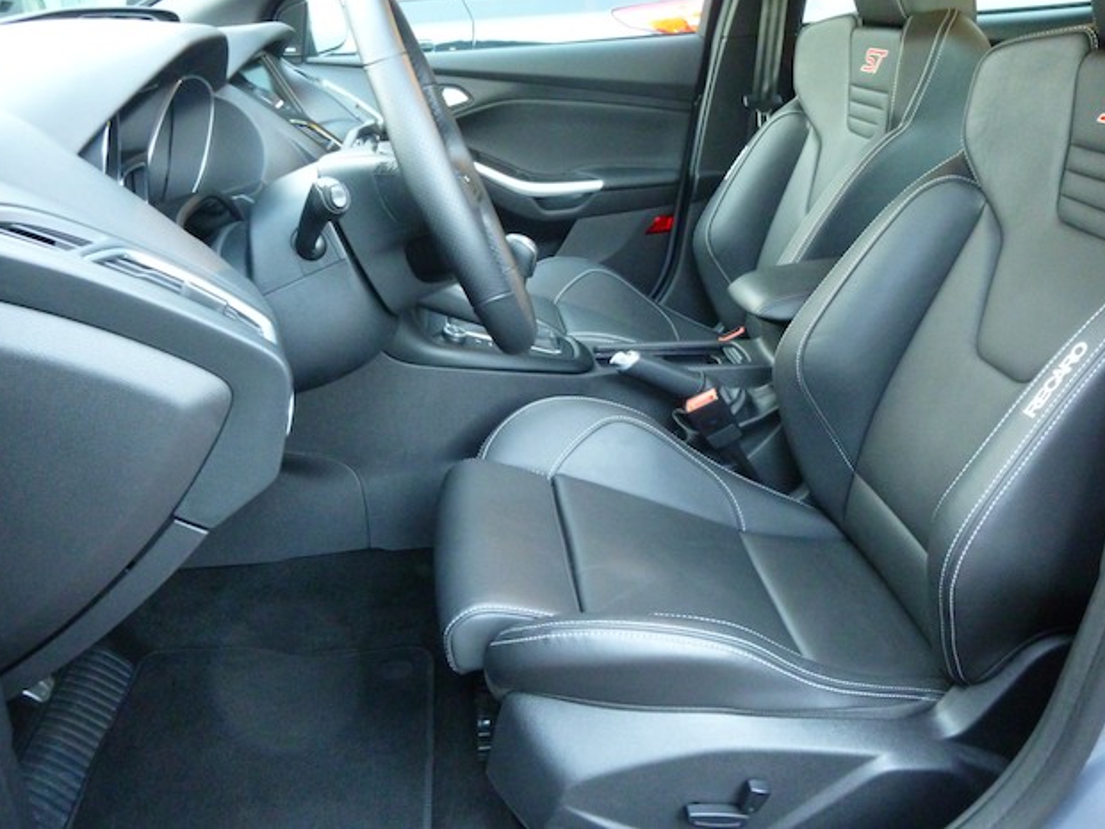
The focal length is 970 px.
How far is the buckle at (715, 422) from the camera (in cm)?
131.3
